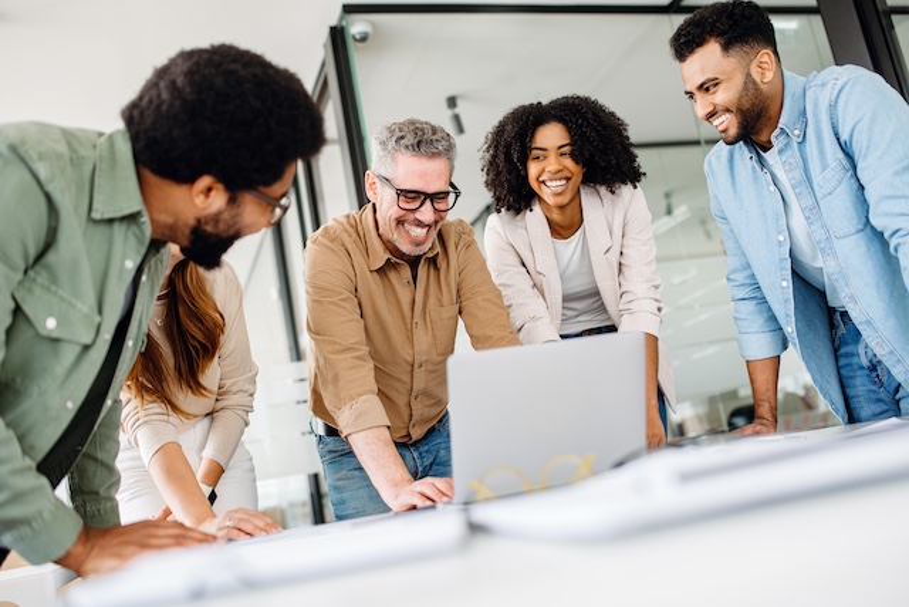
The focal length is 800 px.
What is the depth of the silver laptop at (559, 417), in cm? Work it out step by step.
Opposite edges: (448, 415), (645, 415)
True size ~ 26.1 cm
Size in the image = 645 - 448 = 197 px
Distance = focal length * true size / size in the image = 800 * 26.1 / 197 = 106.0 cm
